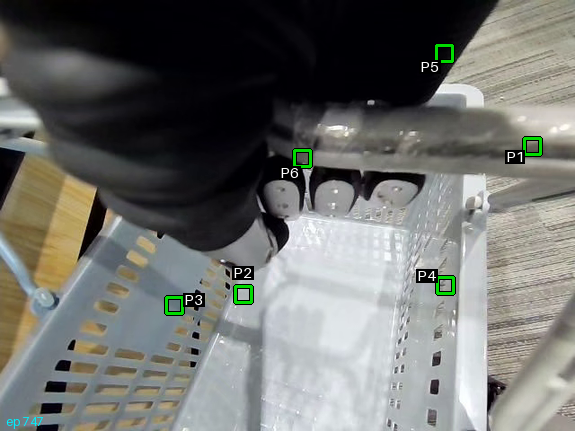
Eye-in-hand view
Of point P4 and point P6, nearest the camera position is point P6.
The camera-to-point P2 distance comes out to 37.0 centimeters.
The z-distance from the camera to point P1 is 4.9 centimeters.
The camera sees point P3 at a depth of 27.2 centimeters.
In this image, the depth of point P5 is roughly 5.7 centimeters.
